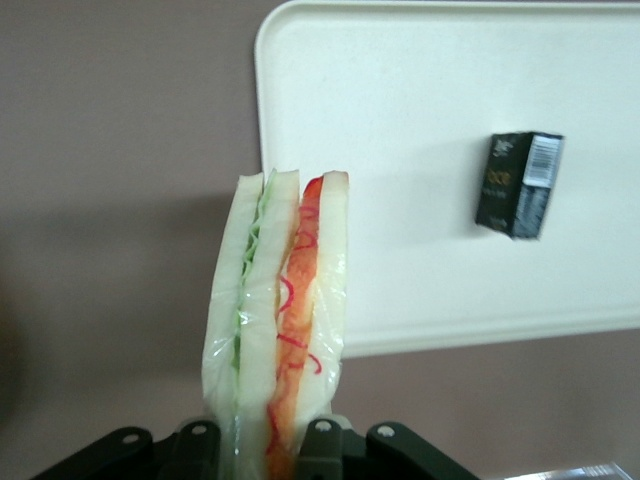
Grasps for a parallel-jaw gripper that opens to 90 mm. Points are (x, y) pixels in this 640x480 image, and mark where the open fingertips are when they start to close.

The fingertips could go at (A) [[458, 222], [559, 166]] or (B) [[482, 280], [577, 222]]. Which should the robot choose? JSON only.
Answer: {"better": "A", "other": "misses"}

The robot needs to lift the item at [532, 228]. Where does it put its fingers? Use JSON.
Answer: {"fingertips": [[495, 241], [504, 124]]}

